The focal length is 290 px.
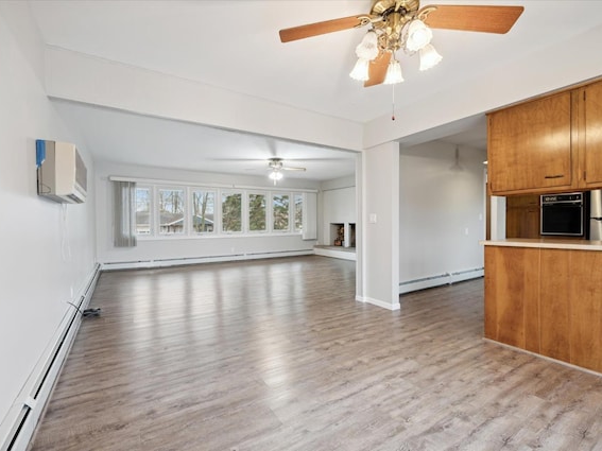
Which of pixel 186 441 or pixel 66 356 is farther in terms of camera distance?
pixel 66 356

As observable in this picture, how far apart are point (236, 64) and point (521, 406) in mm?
3200

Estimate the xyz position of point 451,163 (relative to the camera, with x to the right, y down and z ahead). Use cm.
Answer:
(261, -107, 520)

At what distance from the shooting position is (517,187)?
2697 mm

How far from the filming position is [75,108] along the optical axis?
10.2 feet

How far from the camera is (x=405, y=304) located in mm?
4064

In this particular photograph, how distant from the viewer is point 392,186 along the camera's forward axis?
3764 mm

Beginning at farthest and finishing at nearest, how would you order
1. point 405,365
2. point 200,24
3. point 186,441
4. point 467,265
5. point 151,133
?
point 467,265
point 151,133
point 405,365
point 200,24
point 186,441

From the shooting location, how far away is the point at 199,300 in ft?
13.7

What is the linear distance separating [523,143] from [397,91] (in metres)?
1.25

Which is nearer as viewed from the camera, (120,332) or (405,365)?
(405,365)

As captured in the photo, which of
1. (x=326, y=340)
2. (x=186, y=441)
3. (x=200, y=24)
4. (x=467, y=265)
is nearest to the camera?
(x=186, y=441)

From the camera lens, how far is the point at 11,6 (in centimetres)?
148

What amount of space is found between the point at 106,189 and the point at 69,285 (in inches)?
167

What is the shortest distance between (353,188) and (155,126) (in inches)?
228

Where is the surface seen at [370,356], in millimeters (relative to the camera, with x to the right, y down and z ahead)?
(579, 1106, 2506)

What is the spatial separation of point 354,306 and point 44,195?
3444mm

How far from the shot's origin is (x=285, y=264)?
766 cm

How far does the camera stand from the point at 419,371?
225cm

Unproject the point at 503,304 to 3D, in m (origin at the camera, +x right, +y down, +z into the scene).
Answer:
(1.84, 0.71, 2.74)

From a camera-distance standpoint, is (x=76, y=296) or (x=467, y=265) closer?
(x=76, y=296)

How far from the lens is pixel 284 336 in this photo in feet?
9.51

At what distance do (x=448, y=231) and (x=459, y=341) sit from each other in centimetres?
276
